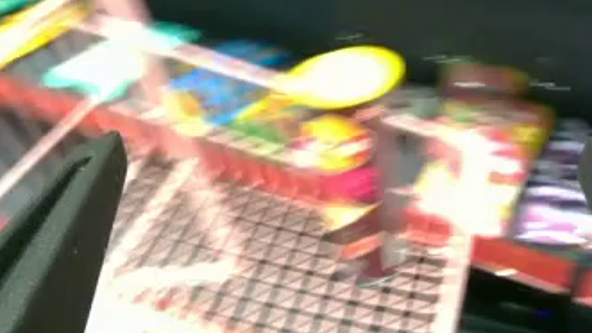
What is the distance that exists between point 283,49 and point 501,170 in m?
0.450

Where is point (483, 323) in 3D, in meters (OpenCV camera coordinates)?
(0.332, 0.278, 1.010)

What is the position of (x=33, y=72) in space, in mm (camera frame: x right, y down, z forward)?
(-442, -157, 989)

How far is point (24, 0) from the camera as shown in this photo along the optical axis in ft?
3.673

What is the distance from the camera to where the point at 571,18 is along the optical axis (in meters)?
0.781

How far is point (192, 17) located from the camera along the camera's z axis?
3.521ft

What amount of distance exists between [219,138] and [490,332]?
23.45 inches

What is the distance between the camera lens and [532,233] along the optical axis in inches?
26.66

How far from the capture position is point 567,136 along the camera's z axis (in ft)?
2.636

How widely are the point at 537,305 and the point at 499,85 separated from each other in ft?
1.371

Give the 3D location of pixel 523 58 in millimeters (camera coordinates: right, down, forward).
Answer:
(334, -158, 848)

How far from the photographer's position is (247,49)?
99.1 cm

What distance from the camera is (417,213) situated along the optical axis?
707mm

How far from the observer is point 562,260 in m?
0.658

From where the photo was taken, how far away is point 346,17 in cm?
93.6

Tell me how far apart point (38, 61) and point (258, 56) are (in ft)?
1.242
